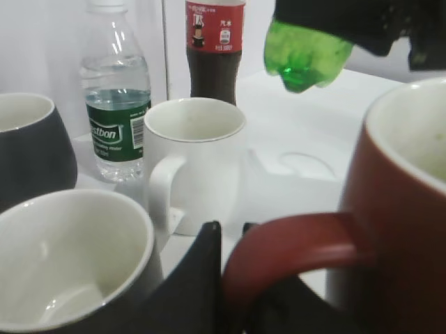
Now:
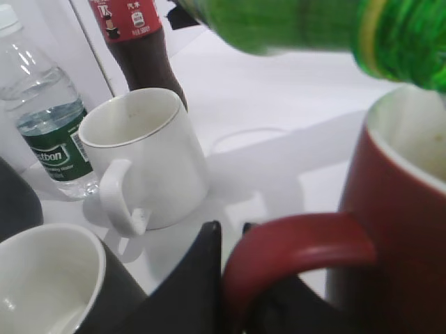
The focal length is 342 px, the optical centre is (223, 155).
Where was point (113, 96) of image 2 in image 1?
[167, 100]
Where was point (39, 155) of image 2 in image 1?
[94, 128]
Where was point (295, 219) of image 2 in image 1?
on the gripper
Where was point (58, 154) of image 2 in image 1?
[113, 133]
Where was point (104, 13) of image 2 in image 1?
[196, 22]
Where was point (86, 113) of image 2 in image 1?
[150, 104]
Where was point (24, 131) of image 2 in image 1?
[90, 102]
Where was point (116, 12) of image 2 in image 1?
[208, 24]
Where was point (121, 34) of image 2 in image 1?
[205, 45]
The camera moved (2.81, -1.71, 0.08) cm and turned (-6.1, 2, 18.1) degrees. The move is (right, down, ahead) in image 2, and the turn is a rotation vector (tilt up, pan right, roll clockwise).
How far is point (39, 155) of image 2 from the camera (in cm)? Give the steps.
In image 1: (94, 128)
Lens distortion: small
With the camera's turn undone = (94, 128) rotated by (6.1, -2, -18.1) degrees = (71, 135)
Disparity in x = 71 - 39 = 32 px
Pixels from centre = 71 - 223 = -152 px
Depth = (focal length · move right - pixels from centre · move ahead) / disparity = (342 · 2.81 - (-152) · 0.08) / 32 = (961.02 - (-12.16)) / 32 = 973.18 / 32 = 30.4 cm
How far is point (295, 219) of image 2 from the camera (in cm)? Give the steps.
In image 1: it moves with the camera, so can't triangulate
Depth by eye ≈ 7.6 cm
